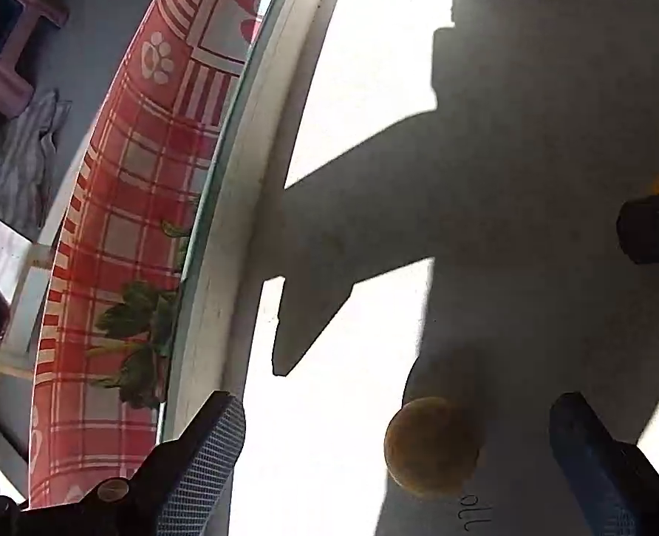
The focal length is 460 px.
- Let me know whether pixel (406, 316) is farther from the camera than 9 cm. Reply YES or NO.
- YES
